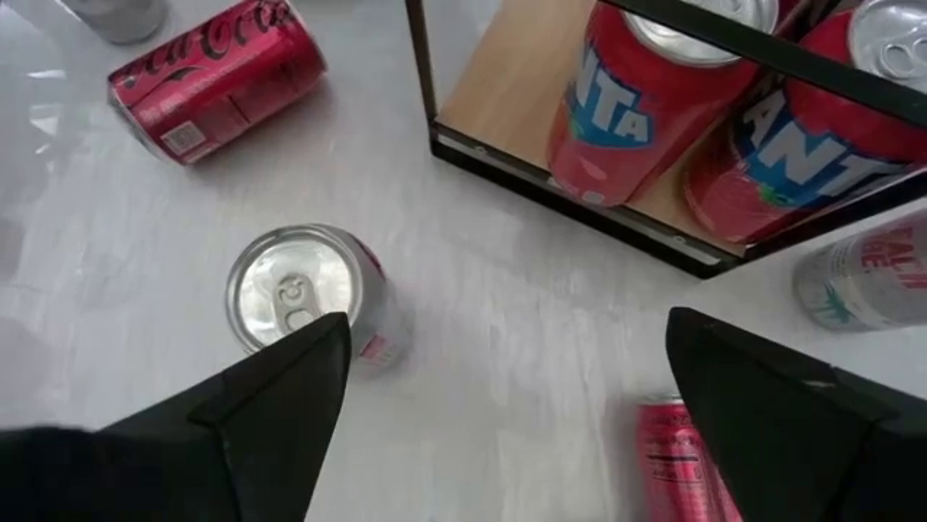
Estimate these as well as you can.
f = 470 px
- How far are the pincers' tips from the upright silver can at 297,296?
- 104mm.
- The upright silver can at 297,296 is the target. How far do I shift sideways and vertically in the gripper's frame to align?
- Left 75mm, down 21mm.
